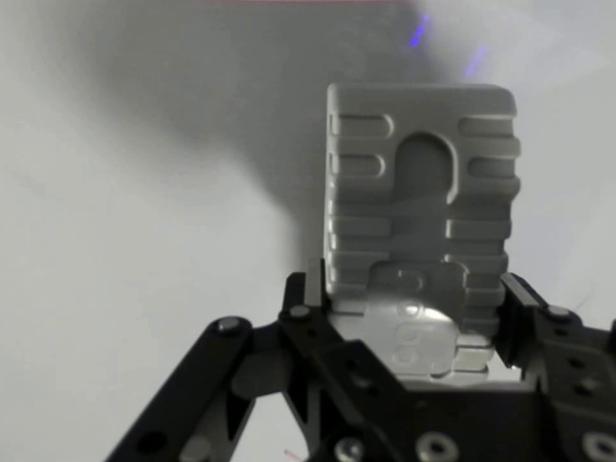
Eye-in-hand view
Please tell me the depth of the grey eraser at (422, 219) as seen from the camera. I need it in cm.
The grey eraser at (422, 219) sits about 13.1 cm away.
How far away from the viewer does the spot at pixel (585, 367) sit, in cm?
The spot at pixel (585, 367) sits about 9.2 cm away.
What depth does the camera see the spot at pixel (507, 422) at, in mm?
Approximately 85 mm.
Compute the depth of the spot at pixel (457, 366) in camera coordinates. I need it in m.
0.140 m or so.
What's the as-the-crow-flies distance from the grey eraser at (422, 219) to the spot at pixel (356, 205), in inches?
Somewhere around 0.8 in.
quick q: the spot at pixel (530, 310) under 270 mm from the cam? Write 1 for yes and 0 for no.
1
